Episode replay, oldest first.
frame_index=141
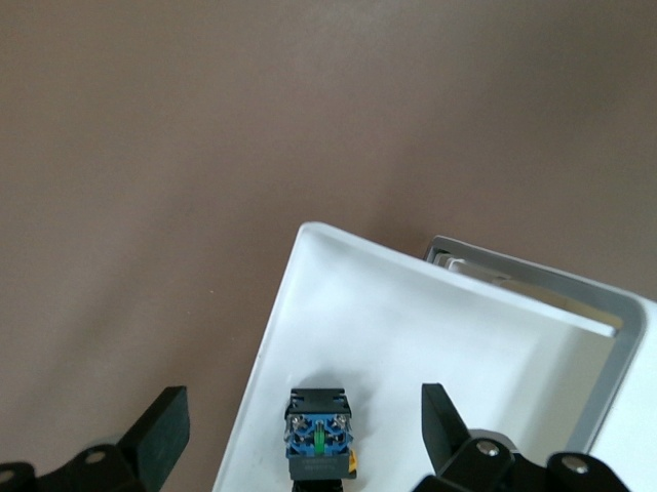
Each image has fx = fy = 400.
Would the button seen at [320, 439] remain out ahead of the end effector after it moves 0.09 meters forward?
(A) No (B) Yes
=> A
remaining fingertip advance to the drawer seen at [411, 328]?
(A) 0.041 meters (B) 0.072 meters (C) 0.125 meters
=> B
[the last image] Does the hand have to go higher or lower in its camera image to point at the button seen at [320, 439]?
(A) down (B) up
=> A
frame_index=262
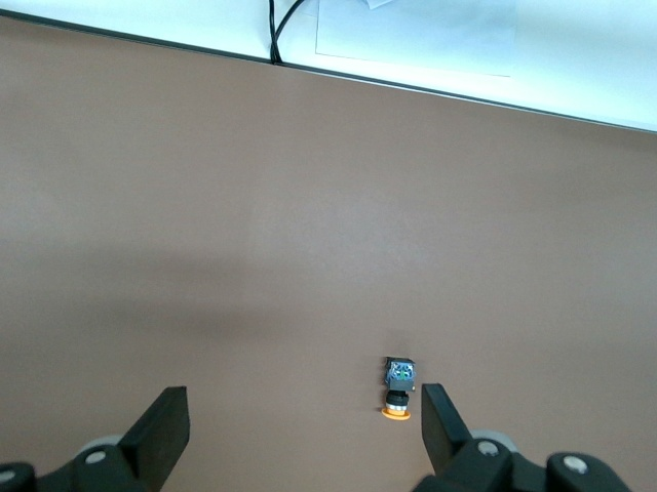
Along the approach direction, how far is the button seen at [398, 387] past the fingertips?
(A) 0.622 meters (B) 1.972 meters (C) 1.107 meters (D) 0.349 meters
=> D
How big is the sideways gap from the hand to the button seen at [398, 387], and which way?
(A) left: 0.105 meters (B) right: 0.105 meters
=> B
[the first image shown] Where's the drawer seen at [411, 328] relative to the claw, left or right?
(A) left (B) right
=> B
